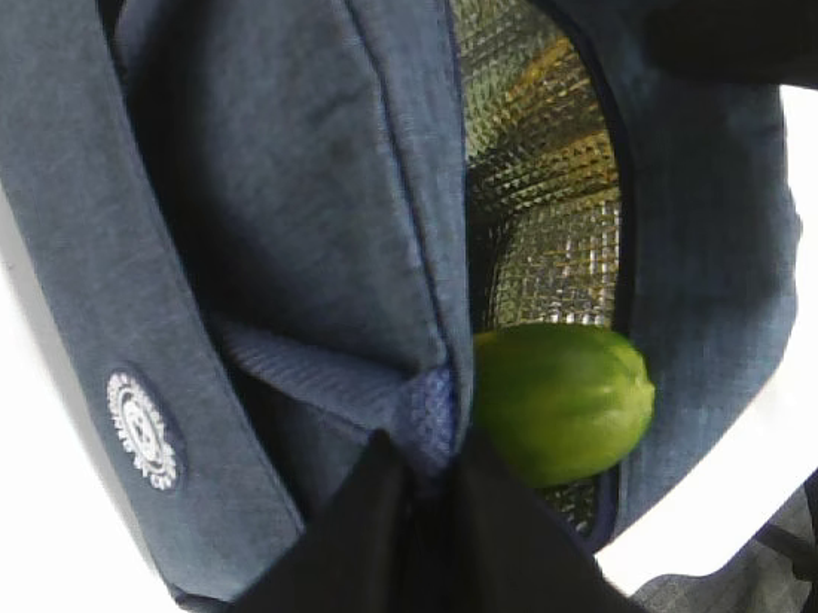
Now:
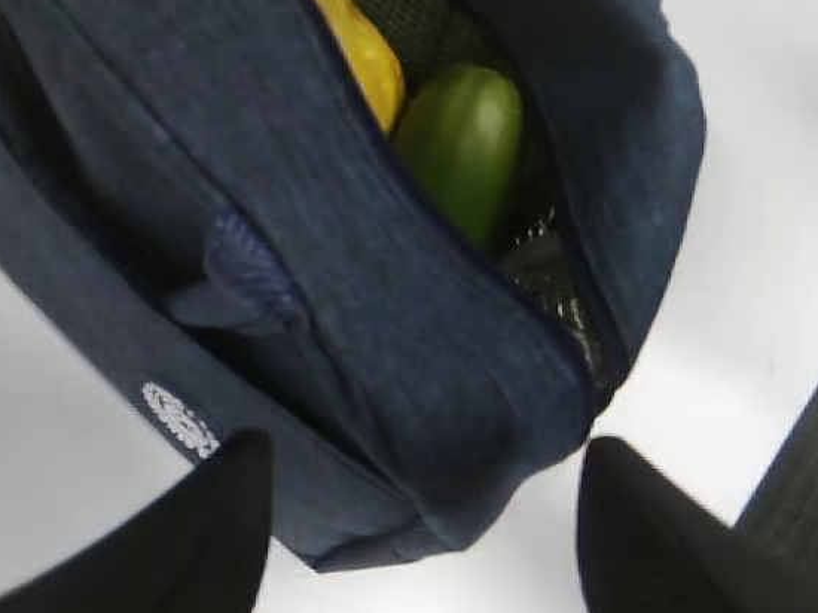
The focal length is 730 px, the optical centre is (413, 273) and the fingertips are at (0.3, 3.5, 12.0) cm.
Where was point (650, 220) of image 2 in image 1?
[696, 412]
